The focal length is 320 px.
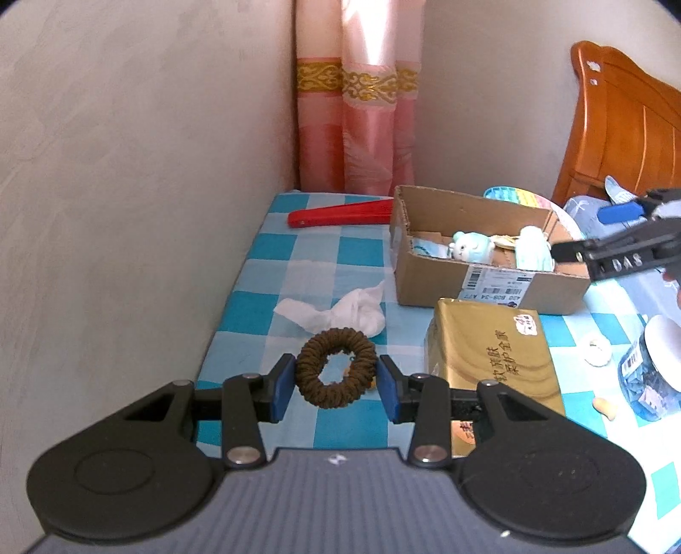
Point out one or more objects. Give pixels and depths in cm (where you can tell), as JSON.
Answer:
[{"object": "cardboard box", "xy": [430, 290], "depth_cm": 29.6}, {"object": "orange wooden headboard", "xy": [629, 124]}, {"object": "brown hair scrunchie", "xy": [336, 368]}, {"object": "crumpled white tissue", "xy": [340, 313], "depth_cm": 26.9}, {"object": "counter", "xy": [272, 264], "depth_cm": 36.3}, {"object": "gold tissue pack", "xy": [489, 353], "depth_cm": 19.9}]

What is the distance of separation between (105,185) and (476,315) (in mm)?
260

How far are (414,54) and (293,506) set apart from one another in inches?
25.38

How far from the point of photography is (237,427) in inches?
2.77

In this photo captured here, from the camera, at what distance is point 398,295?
0.317 m

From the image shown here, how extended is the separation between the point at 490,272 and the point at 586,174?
1000 millimetres

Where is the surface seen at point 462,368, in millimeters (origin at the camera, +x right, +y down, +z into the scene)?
(83, 54, 192)

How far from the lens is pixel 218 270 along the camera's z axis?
0.971 ft

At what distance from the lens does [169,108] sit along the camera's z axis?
16.9cm

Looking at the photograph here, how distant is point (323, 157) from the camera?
58.6cm

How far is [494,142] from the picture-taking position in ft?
3.249

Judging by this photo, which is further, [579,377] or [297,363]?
[579,377]

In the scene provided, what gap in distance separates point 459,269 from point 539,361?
11.2 cm

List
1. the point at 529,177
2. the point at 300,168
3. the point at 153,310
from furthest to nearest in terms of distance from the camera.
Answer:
the point at 529,177, the point at 300,168, the point at 153,310

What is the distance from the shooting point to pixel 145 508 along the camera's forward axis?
3.9 centimetres

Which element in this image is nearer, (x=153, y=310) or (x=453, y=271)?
(x=153, y=310)

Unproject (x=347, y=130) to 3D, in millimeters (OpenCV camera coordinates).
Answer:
(20, -274, 511)

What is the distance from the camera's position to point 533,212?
1.165 ft
